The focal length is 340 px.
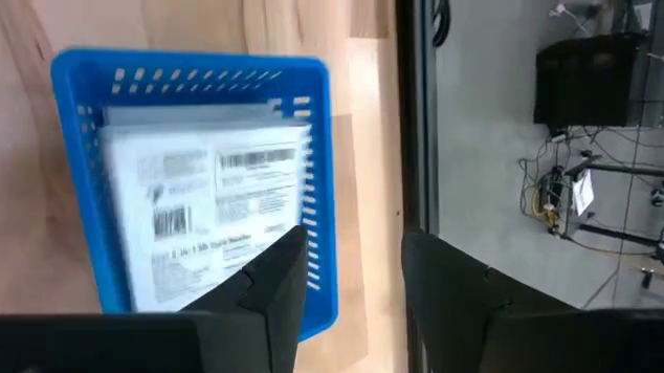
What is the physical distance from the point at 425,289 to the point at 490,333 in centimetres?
2.7

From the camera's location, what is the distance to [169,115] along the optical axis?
16.7 centimetres

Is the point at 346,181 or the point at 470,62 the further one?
the point at 470,62

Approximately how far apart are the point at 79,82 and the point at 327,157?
111mm

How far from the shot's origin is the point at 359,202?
283mm

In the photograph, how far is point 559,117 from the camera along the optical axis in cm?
209.2

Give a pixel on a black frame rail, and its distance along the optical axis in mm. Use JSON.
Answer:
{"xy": [415, 113], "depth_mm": 282}

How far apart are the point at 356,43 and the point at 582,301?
410.8 centimetres

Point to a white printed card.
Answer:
(200, 209)

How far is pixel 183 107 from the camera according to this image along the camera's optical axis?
174mm

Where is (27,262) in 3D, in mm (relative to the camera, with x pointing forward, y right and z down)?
(160, -144, 36)

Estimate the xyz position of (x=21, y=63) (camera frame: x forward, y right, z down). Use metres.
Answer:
(0.148, -0.136, -0.054)

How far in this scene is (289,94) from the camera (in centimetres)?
18.6

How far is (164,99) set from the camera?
6.42 inches

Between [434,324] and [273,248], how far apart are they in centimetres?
4.4

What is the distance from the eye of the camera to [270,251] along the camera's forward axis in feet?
0.28

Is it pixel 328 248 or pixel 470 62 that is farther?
pixel 470 62

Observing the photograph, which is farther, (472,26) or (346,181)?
(472,26)

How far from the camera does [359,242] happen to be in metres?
0.29
